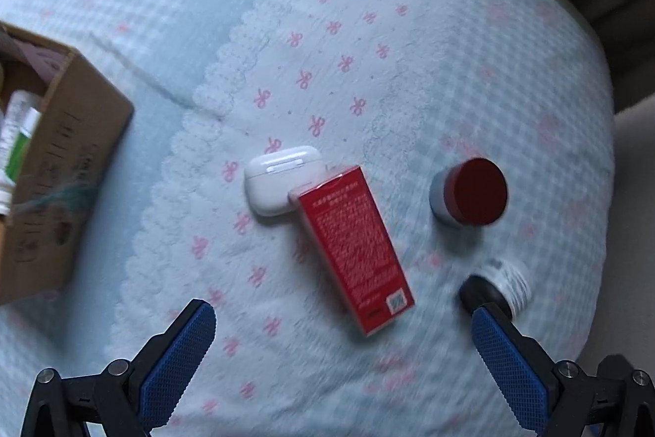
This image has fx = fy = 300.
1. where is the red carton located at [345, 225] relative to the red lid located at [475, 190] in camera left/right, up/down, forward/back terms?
9.6 centimetres left, 2.5 centimetres down and 3.4 centimetres back
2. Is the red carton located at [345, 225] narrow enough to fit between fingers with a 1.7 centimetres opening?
Nope
